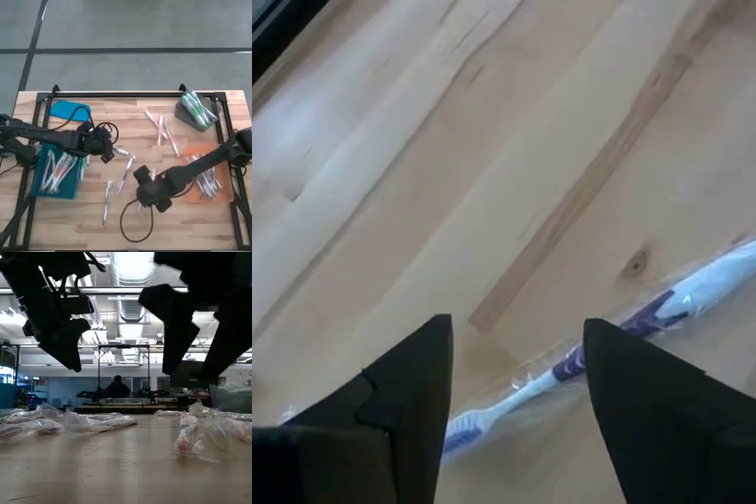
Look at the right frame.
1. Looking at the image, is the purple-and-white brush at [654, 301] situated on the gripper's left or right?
right
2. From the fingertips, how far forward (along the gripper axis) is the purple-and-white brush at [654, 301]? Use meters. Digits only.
0.075
